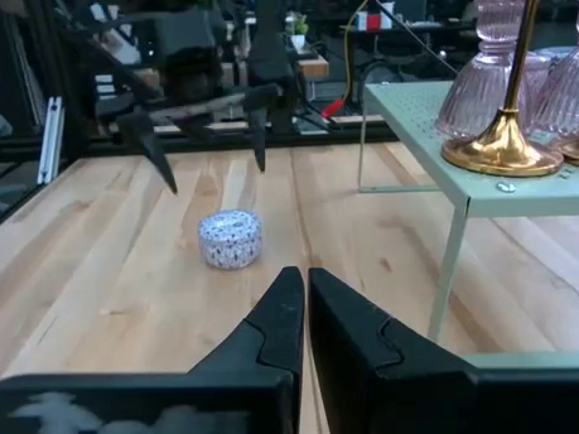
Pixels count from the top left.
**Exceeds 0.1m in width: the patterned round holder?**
No

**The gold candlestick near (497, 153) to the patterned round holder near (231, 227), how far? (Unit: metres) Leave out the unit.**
0.228

